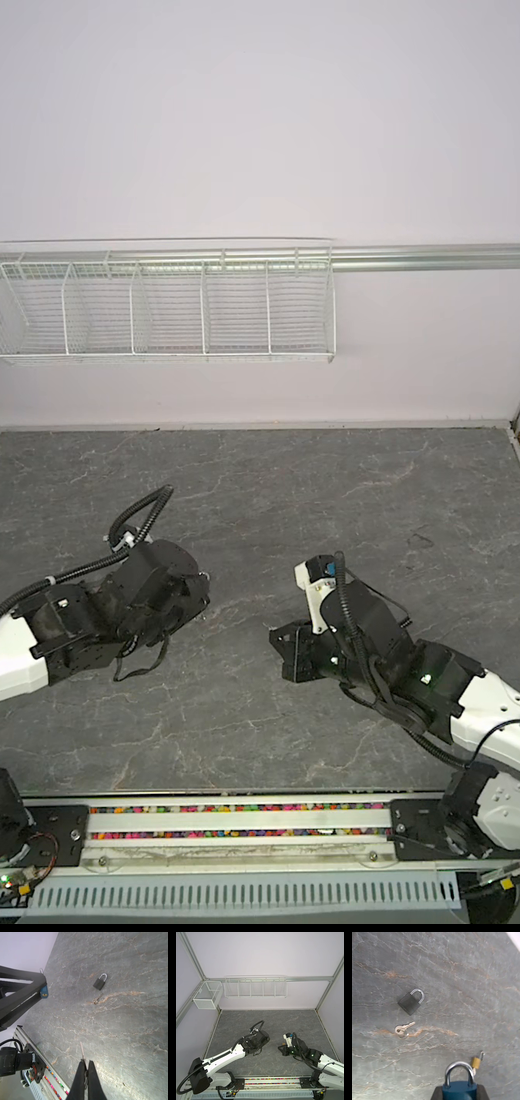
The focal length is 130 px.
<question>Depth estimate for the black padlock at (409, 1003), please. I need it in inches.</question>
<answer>9.9</answer>
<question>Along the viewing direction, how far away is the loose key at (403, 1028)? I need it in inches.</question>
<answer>9.9</answer>
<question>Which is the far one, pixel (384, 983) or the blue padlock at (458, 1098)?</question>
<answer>pixel (384, 983)</answer>
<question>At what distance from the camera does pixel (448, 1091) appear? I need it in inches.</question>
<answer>3.1</answer>
